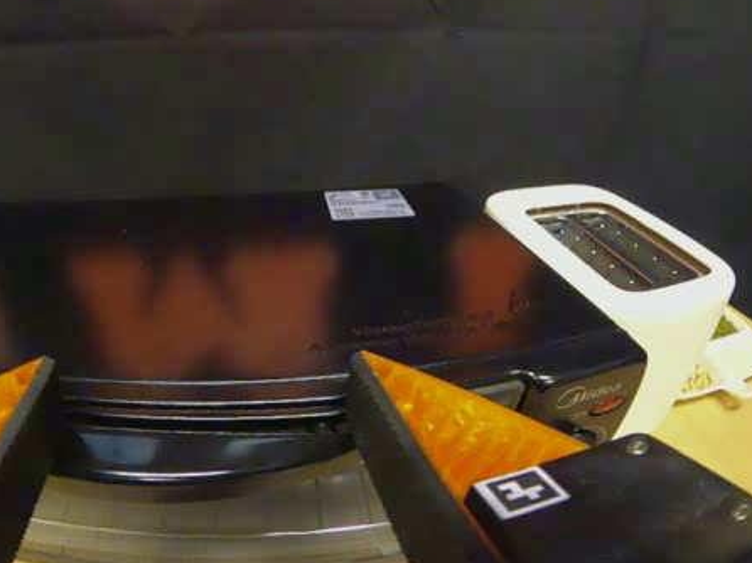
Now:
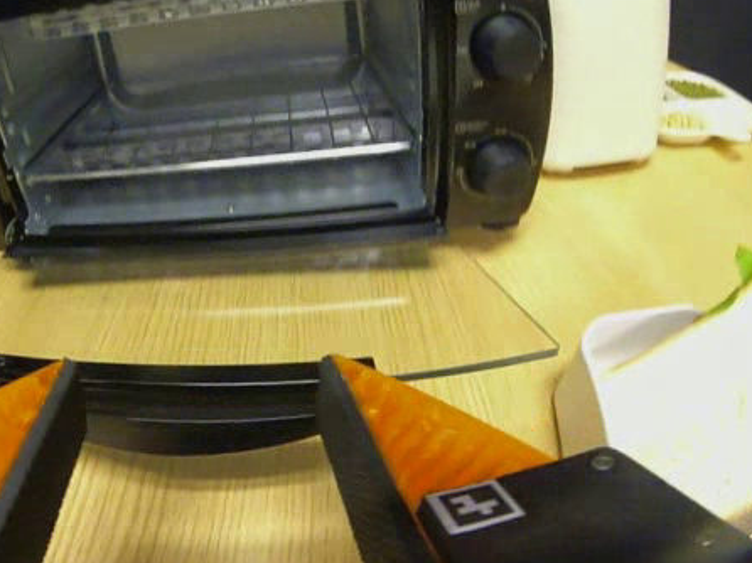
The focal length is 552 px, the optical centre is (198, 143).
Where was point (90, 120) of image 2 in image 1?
hidden
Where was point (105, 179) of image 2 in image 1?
hidden
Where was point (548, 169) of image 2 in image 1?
hidden
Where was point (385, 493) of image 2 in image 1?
on the gripper
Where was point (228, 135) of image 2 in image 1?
hidden
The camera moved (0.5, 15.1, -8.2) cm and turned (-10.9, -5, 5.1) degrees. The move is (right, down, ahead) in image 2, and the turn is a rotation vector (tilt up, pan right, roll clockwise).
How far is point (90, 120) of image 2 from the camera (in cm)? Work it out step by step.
Match in image 1: hidden, so can't triangulate
Estimated depth ≈ 43.1 cm
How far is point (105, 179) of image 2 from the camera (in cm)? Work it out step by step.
Match in image 1: hidden, so can't triangulate
Estimated depth ≈ 35.2 cm
